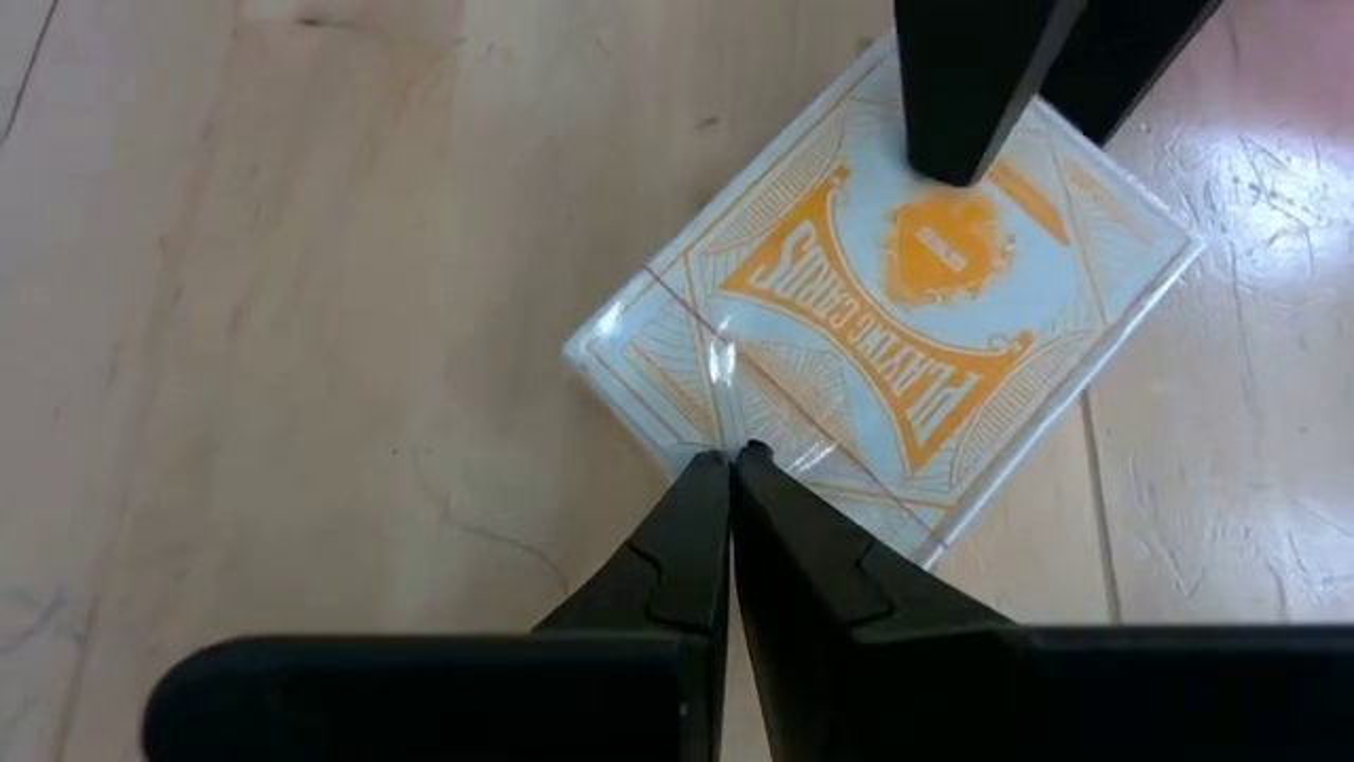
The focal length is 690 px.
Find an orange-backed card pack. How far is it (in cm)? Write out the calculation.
Pixel: (876, 316)
Edge pixels: (736, 180), (1033, 439)
Apparent size = √((1033 − 736)² + (439 − 180)²) = 394 px
True size ≈ 6.0 cm
Distance = focal length × true size ÷ apparent size = 690 × 6.0 ÷ 394 = 10.5 cm
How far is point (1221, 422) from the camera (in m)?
0.121
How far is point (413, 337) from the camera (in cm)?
10.9
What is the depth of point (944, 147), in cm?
10.8
